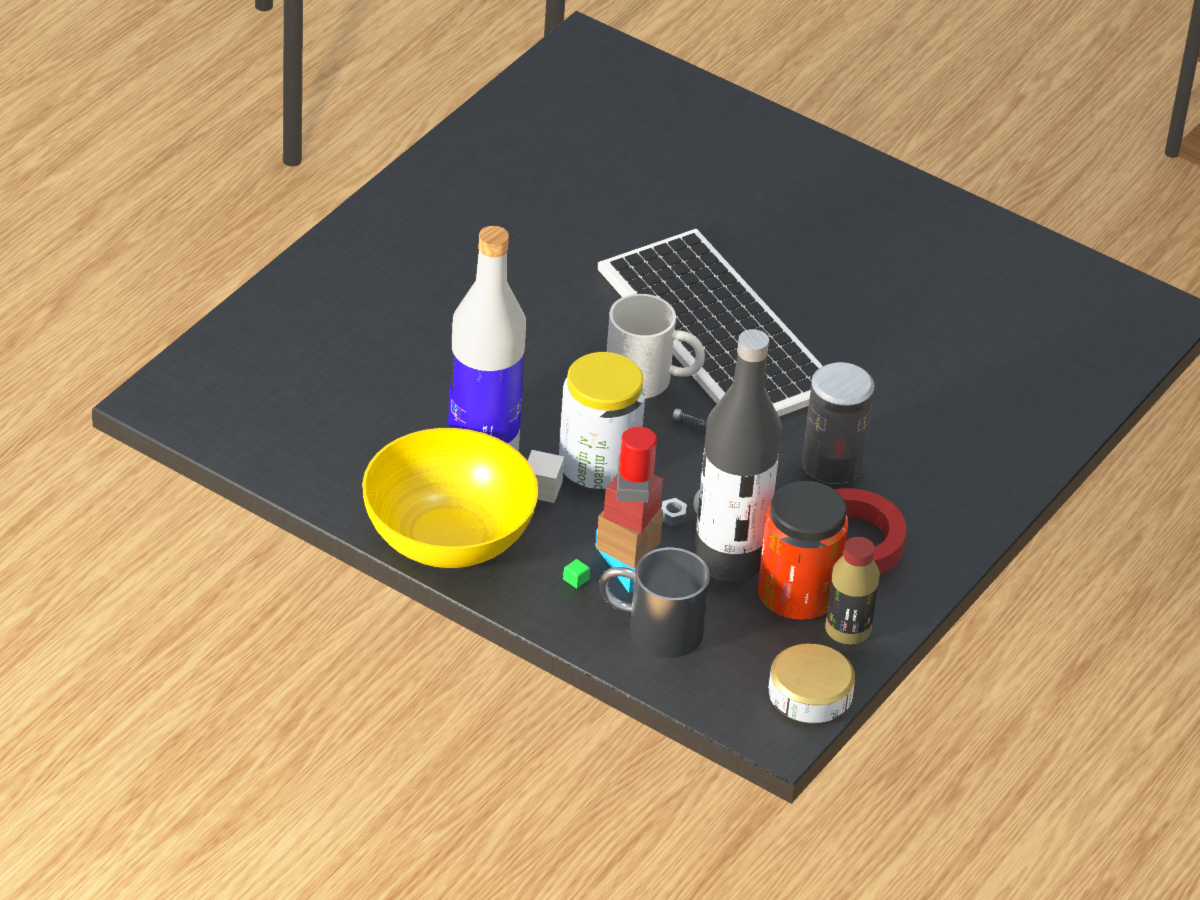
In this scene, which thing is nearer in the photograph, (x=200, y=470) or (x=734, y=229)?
(x=200, y=470)

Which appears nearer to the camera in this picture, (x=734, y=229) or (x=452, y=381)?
(x=452, y=381)

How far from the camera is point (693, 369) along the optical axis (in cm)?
438.5

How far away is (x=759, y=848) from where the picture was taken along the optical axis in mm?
5023

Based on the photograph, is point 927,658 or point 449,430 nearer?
point 449,430

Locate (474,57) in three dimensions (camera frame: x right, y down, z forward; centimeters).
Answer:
(-19.1, -59.8, 616.7)

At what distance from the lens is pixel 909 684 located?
5245 mm

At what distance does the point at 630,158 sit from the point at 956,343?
470mm

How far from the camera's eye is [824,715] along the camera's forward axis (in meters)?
4.044

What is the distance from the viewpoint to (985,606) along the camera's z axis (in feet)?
17.580

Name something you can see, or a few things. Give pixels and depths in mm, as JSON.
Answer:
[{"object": "jar", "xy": [801, 548], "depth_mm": 4086}, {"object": "mug", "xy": [664, 601], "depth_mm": 4057}]

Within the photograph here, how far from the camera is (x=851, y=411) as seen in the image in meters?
4.239

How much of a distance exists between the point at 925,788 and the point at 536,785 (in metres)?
0.492

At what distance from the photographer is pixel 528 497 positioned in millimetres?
4205

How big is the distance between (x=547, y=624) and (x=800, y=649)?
262 millimetres

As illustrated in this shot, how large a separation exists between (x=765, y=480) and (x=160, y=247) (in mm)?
1893

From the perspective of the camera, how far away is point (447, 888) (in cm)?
494.6

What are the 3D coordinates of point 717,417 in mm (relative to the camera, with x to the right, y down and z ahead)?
(118, -33, 4078)
